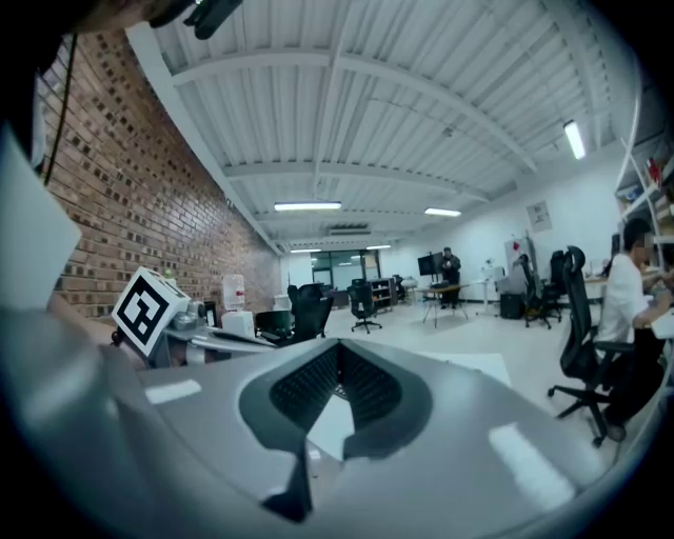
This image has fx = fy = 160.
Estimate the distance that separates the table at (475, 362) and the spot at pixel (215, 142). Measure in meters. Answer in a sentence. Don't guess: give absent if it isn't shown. The distance from the table at (475, 362) to the spot at pixel (215, 142) is 2.99 m.
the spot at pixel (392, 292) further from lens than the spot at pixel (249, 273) Yes.
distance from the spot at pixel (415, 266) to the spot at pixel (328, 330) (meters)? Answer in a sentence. The straight-line distance between the spot at pixel (415, 266) and the spot at pixel (328, 330) is 4.08 m.
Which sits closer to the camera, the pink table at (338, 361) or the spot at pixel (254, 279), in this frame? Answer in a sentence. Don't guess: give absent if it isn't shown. absent
